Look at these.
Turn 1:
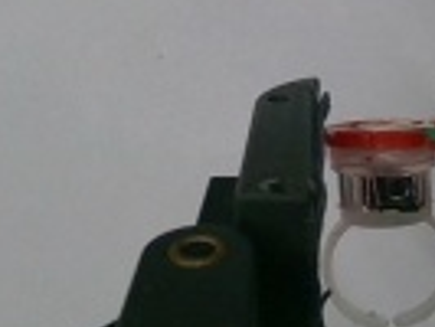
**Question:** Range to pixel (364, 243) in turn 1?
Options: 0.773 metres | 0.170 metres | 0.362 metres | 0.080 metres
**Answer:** 0.170 metres

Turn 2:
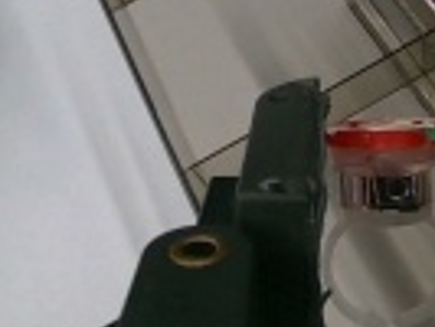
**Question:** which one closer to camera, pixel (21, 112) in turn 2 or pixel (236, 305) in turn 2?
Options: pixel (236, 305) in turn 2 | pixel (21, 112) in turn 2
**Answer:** pixel (236, 305) in turn 2

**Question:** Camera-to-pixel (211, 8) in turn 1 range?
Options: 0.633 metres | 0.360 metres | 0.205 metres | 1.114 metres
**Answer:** 0.205 metres

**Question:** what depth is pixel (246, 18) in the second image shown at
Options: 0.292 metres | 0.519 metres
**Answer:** 0.292 metres

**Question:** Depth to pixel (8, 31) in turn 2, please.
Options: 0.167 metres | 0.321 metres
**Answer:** 0.321 metres

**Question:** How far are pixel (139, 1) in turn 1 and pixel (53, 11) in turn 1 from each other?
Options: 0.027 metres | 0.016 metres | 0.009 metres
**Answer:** 0.027 metres

